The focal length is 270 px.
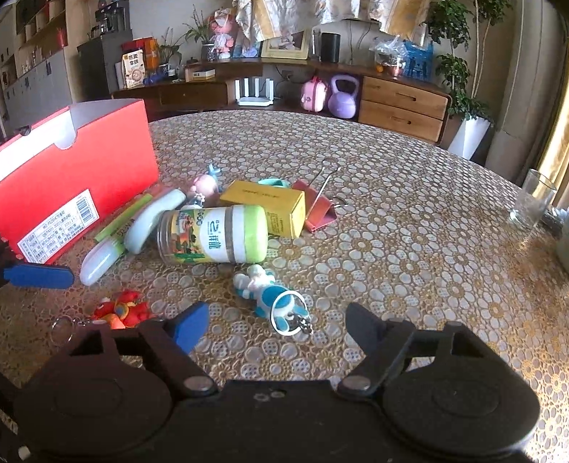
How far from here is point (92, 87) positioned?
1727 mm

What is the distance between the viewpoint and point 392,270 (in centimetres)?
21.4

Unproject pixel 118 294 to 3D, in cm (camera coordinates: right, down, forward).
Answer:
(-13.4, 5.0, 18.4)

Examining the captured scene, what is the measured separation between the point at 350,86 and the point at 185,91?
3.625ft

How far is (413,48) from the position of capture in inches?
48.50

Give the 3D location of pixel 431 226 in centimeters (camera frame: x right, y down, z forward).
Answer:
(16.0, -0.6, 26.2)

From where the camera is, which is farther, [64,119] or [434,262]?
[64,119]

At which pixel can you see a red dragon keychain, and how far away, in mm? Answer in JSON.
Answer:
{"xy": [122, 313], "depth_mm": 156}

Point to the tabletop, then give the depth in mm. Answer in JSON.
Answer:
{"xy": [392, 213], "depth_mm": 276}

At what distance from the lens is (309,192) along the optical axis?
252 mm

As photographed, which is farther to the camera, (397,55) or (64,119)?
(397,55)

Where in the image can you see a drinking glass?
[533,204]

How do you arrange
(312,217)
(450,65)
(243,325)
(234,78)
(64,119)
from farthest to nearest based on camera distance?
(234,78), (450,65), (64,119), (312,217), (243,325)

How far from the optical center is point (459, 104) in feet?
3.719

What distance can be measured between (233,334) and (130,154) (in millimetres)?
227

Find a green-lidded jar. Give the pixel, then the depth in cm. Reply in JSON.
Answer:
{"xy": [211, 234], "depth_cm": 18.5}

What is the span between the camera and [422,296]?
0.638 feet

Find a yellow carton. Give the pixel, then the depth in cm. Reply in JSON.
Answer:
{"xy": [269, 210], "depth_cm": 21.5}

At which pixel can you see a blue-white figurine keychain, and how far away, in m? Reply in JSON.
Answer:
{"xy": [273, 300], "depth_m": 0.164}

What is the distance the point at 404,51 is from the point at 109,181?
168.1 cm

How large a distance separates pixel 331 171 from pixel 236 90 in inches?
62.87

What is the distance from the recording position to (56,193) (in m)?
0.186

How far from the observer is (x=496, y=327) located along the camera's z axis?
0.167m
